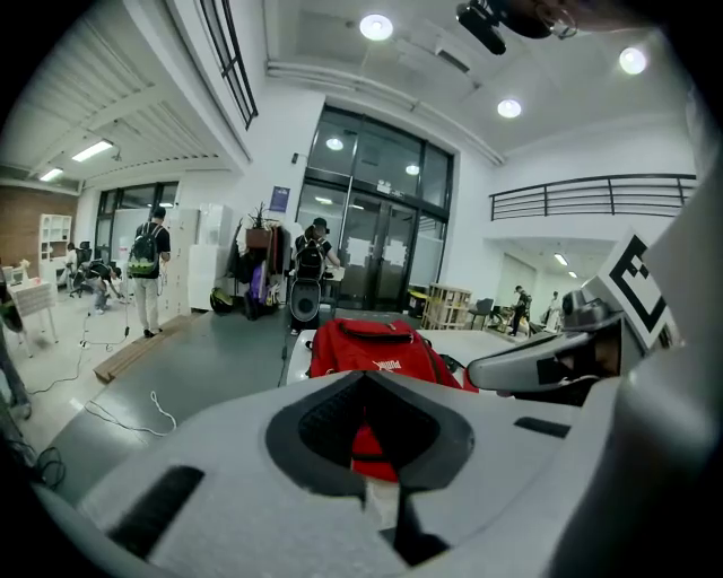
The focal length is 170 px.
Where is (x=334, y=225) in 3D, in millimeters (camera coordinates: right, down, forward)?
(-537, -1255, 3227)

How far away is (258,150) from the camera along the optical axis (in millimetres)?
2264

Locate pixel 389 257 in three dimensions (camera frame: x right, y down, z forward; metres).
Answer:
(0.592, -0.681, 3.701)

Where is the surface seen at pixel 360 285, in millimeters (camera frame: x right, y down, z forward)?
(-29, -81, 3652)

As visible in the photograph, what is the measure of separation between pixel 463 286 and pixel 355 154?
406.9 centimetres

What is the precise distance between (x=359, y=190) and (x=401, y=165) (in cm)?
131.9

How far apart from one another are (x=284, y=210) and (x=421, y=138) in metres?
3.796

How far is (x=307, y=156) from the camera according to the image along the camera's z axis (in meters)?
2.561

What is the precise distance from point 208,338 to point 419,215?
439.9cm

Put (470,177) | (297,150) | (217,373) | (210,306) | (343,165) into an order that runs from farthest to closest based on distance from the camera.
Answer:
(470,177)
(343,165)
(297,150)
(210,306)
(217,373)

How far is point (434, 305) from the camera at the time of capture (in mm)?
2863

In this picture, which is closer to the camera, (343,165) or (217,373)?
(217,373)

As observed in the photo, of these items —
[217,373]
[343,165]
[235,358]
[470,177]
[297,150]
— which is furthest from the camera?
[470,177]

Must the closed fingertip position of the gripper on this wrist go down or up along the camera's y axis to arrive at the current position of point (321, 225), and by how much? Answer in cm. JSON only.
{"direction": "up", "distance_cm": 82.1}

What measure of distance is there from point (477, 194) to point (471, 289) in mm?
2588

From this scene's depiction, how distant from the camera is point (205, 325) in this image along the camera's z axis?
173.6 centimetres

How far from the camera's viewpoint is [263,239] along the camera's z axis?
215.8 centimetres

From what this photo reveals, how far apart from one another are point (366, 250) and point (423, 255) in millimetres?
1436

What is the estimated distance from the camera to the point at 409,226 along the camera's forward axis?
370.7cm

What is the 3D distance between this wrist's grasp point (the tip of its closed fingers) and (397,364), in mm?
324

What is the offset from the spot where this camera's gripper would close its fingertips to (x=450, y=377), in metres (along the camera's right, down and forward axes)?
(0.218, 0.176, 0.274)

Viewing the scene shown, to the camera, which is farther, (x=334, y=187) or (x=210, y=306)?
(x=334, y=187)

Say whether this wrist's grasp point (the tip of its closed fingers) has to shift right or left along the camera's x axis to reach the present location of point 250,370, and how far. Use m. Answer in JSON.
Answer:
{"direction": "left", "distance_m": 0.992}

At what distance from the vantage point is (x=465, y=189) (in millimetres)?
3612

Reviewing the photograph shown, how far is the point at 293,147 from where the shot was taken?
244.9cm

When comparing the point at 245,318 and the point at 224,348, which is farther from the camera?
the point at 245,318

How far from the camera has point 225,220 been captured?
7.146ft
